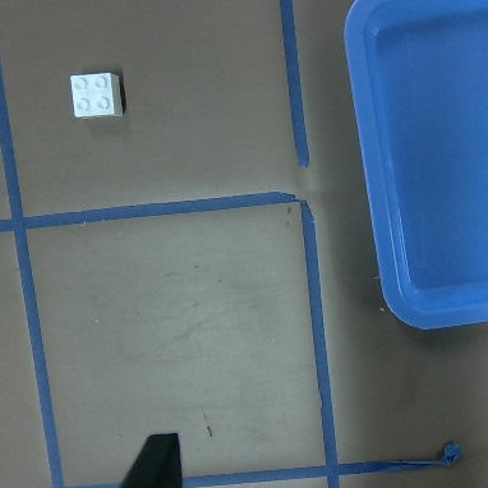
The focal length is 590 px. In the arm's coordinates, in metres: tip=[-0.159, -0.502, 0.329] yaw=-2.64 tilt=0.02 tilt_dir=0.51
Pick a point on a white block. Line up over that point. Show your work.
White block: pixel (95, 92)
Going straight down, the gripper lands at: (343, 252)
Gap right in the picture: about -0.198 m
Gap up in the picture: about 0.131 m
Picture right, in the arm's axes = (cos(yaw), sin(yaw)) = (cos(-2.64), sin(-2.64)) = (-0.877, -0.481)
Picture up, in the arm's axes = (-sin(yaw), cos(yaw)) = (0.481, -0.877)
Move = gap right * picture right + gap up * picture up = -0.198 * (-0.877, -0.481) + 0.131 * (0.481, -0.877) = (0.237, -0.020) m
Target = tip + move = (-0.159, -0.502) + (0.237, -0.020) = (0.078, -0.522) m
Length of the move = sqrt(0.237^2 + (-0.020)^2) = 0.238 m
Lined up before the move (within 0.02 m)? 0.238 >= 0.02, so no
